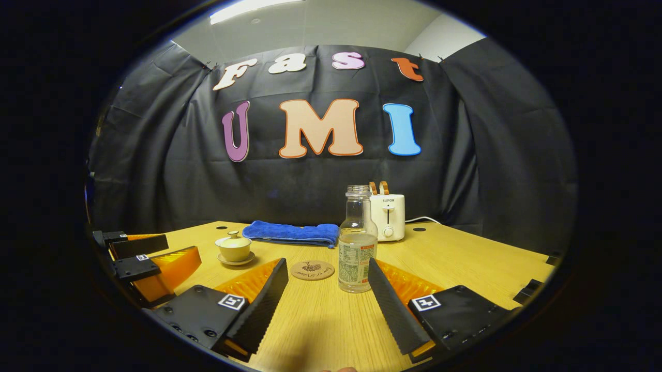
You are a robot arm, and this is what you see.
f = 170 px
i need the depth for the point at (307,115)
Use cm. Round it. Answer: 75 cm.
Kindly provide the distance between the point at (307,115) and the point at (216,189). Use cm. Round it. Answer: 68 cm.
I'd like to know the distance between the point at (384,108) and the point at (346,146). Use cm. Round it. Answer: 33 cm.
How far from the point at (412,129) is the point at (236,95), in cm? Round it. Answer: 107 cm.
